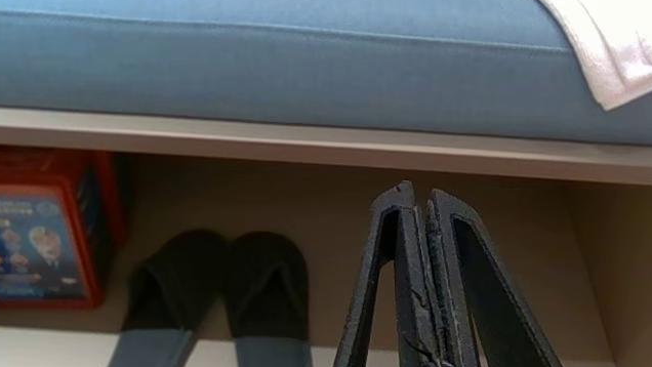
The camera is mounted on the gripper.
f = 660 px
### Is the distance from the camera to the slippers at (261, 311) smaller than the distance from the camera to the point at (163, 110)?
no

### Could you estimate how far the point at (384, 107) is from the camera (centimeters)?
52.3 centimeters

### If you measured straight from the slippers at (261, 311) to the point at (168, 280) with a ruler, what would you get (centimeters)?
11.6 centimeters

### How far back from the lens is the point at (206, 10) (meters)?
0.503 meters

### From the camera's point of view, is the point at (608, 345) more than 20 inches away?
yes

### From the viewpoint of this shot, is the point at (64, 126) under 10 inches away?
no

